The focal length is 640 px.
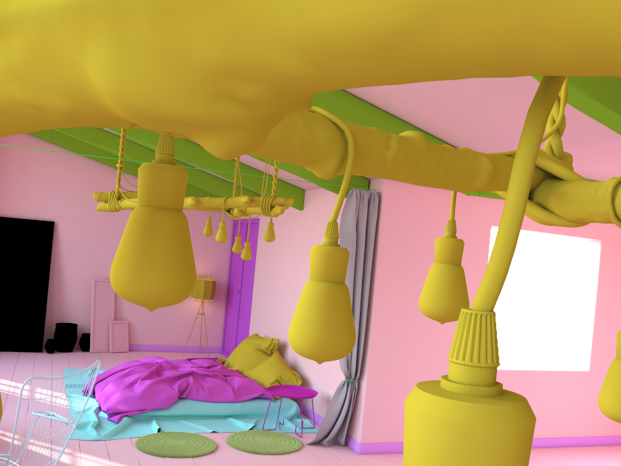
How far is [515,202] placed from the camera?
0.98 feet

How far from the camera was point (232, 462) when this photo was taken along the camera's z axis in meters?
6.10

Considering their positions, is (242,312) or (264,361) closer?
(264,361)

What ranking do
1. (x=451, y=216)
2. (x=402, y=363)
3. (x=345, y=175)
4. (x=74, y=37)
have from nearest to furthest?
(x=74, y=37)
(x=345, y=175)
(x=451, y=216)
(x=402, y=363)

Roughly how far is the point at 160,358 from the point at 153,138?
293 centimetres

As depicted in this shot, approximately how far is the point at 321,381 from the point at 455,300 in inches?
266

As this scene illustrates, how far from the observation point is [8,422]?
6749 millimetres

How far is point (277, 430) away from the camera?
7299mm

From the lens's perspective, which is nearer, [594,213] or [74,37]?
[74,37]

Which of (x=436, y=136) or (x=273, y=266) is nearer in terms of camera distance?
(x=436, y=136)

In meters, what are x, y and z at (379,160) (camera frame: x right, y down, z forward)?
(0.11, -0.12, 1.03)

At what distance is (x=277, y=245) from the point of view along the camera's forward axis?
9837 mm

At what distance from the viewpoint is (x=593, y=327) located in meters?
7.89

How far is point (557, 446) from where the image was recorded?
767 centimetres

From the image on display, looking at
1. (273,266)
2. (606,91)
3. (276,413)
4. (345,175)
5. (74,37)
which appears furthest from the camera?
(273,266)

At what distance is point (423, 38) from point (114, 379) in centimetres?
821

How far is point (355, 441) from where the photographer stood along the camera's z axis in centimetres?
679

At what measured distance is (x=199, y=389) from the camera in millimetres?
7640

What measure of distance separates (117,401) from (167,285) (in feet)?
23.1

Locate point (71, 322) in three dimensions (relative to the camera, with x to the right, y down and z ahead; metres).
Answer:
(-4.20, 1.58, 11.31)

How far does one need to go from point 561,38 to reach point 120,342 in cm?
1190

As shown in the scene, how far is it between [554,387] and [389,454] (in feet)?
7.67

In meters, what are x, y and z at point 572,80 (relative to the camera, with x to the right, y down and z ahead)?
(1.20, -0.70, 2.96)
